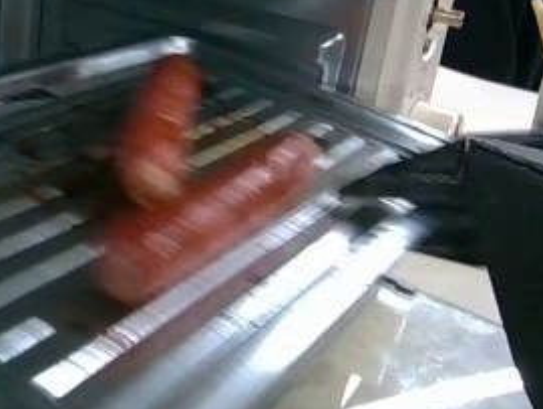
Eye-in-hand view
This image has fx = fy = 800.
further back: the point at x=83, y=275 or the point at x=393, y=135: the point at x=393, y=135
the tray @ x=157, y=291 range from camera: 20.9 centimetres
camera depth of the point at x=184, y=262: 22.3 centimetres
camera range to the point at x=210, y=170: 27.0 centimetres
